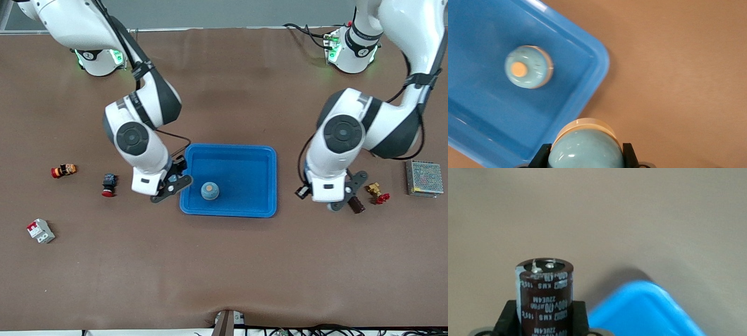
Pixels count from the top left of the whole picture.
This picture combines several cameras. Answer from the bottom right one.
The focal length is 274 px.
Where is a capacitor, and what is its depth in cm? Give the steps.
Pixel: (544, 308)
Opposite edges: (517, 309), (571, 309)
Apparent size = 571 − 517 = 54 px
Physical size ≈ 2.7 cm
Depth = focal length × physical size ÷ apparent size = 274 × 2.7 ÷ 54 = 13.7 cm
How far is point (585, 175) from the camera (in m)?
0.34
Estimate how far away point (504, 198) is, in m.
0.36
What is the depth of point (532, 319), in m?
0.13
